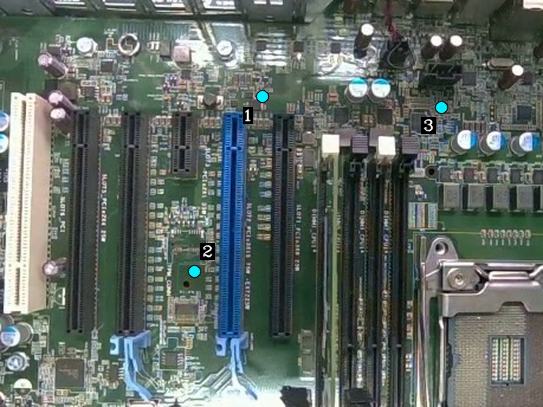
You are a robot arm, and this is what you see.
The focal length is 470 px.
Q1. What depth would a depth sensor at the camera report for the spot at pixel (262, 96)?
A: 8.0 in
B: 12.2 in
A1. A

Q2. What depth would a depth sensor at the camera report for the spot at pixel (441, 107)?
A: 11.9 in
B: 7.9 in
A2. B

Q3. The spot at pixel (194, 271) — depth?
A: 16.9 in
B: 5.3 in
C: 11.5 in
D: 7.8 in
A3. D

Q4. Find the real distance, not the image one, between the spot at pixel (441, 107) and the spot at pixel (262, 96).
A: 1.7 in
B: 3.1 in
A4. B

